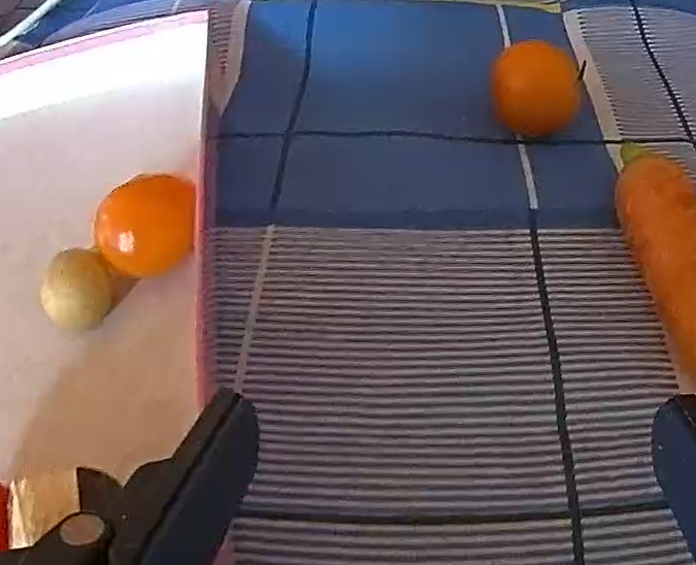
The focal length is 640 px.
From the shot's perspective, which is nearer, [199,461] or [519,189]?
[199,461]

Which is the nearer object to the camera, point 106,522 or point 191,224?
point 106,522

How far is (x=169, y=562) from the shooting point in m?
0.080

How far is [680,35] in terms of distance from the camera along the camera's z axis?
0.277 metres

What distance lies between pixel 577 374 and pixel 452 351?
0.038 meters

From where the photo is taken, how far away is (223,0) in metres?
0.307

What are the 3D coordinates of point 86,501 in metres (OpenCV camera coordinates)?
(-0.063, 0.051, 0.134)

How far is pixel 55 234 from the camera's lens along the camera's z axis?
0.754 feet

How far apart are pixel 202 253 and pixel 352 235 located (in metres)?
0.060

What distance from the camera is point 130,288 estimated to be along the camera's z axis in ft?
0.683

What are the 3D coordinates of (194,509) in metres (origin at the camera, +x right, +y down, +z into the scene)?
(-0.024, 0.034, 0.089)

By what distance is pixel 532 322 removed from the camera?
18.9 cm

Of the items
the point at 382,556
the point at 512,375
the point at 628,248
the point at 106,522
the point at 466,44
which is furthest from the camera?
the point at 466,44

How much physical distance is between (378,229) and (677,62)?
0.181 m

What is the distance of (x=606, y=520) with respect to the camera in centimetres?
14.5

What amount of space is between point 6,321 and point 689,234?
23.3 centimetres

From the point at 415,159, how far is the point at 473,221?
0.128 ft

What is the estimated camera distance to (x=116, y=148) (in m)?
0.257

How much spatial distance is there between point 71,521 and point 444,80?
0.238 metres

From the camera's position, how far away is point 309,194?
234 mm

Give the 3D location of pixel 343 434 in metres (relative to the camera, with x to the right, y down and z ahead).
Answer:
(-0.002, 0.042, 0.172)

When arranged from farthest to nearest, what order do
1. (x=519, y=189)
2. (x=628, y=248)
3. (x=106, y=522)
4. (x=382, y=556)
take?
(x=519, y=189) > (x=628, y=248) > (x=382, y=556) > (x=106, y=522)

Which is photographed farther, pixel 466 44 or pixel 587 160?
pixel 466 44
